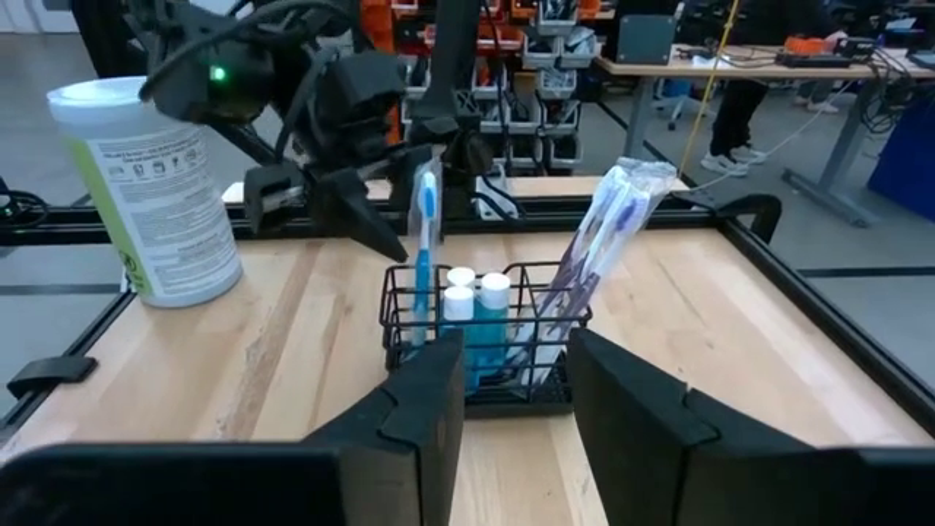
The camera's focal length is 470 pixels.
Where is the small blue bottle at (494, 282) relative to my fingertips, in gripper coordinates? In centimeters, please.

Right by 0.8 centimetres, down by 8.4 centimetres, forward by 23.8 centimetres.

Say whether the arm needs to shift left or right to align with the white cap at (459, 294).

left

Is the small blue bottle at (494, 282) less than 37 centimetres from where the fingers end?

yes

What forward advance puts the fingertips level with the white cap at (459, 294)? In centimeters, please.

22.6 centimetres.

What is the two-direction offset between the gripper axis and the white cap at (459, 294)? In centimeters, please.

Left by 1.9 centimetres, down by 8.8 centimetres.

